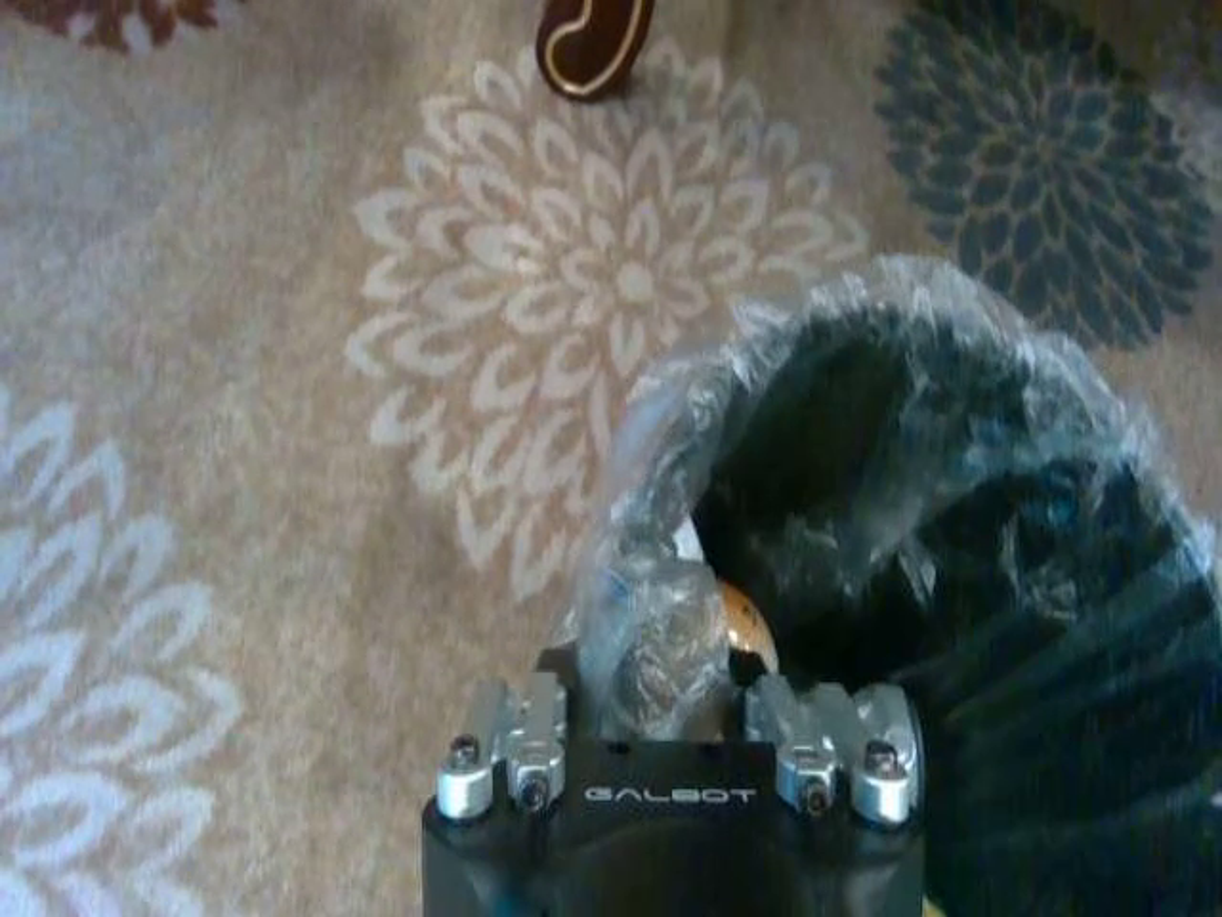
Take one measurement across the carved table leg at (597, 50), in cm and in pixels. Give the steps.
Physical size ≈ 9.7 cm
Endpoints: (537, 50), (638, 50)
Size in pixels = 638 − 537 = 101 px
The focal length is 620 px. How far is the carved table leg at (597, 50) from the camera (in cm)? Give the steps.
Depth = focal length × physical size ÷ size in pixels = 620 × 9.7 ÷ 101 = 59.5 cm
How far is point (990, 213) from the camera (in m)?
0.644
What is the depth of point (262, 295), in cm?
49.5
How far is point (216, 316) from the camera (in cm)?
48.3
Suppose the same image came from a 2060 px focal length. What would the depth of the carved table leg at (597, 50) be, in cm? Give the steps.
Depth = focal length × physical size ÷ size in pixels = 2060 × 9.7 ÷ 101 = 197.8 cm
